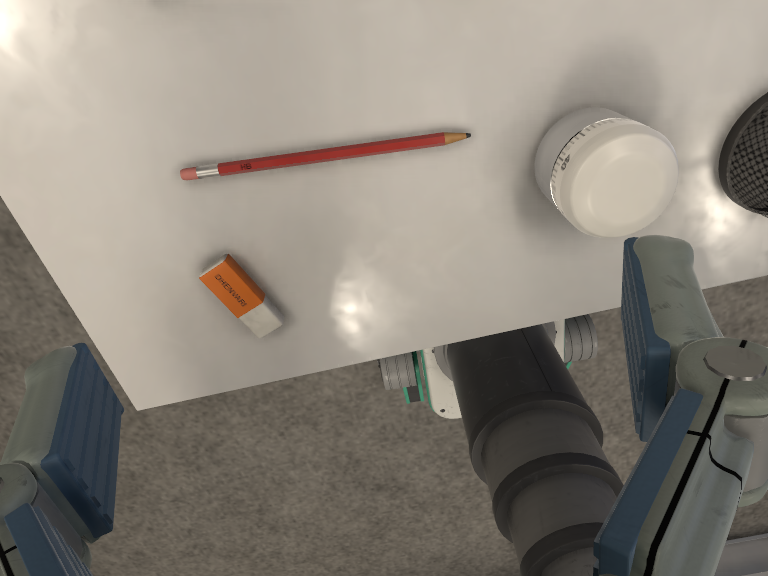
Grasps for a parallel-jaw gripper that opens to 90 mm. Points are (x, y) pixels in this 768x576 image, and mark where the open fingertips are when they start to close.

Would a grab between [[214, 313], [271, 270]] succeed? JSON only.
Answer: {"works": true}

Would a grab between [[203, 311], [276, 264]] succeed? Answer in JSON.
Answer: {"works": true}

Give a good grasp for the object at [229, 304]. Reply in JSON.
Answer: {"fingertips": [[219, 310], [270, 277]]}

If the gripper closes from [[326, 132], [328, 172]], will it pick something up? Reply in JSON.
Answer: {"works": true}

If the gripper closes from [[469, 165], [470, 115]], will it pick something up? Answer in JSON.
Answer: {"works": false, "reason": "off_balance"}

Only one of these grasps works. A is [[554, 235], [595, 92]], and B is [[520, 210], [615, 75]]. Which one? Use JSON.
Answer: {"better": "A", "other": "slips"}

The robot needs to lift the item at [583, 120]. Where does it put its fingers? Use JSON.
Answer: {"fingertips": [[551, 229], [655, 105]]}

